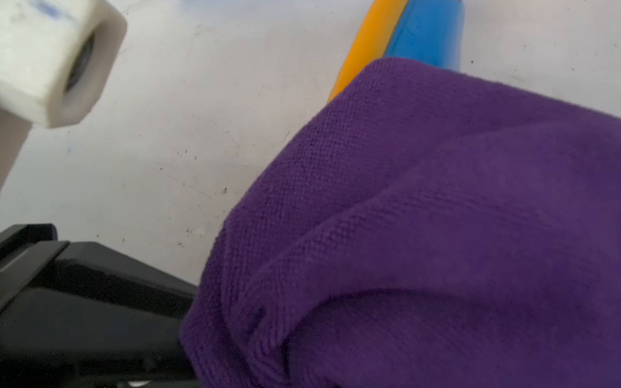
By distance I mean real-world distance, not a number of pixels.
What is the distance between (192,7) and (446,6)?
0.746 feet

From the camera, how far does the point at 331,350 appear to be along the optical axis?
81 millimetres

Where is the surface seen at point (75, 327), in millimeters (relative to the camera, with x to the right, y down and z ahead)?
(-56, 30, 86)

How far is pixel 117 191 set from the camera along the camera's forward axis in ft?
0.835

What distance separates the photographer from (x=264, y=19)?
0.840 feet

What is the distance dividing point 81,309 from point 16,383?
1.8 centimetres

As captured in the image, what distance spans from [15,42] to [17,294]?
0.182 ft

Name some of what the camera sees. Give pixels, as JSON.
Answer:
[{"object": "purple cloth", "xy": [494, 263]}]

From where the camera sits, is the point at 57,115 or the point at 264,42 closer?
the point at 57,115

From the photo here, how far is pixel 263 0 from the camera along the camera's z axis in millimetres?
262

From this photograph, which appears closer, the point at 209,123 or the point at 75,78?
the point at 75,78

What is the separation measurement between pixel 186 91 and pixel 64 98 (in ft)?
0.635

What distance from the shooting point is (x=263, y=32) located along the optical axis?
25.3 centimetres

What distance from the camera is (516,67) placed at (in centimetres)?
18.1

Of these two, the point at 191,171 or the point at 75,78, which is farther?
the point at 191,171

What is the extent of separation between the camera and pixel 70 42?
0.071 m

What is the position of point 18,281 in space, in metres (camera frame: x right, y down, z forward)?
(-0.075, 0.021, 0.091)

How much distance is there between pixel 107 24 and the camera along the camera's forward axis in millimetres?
84
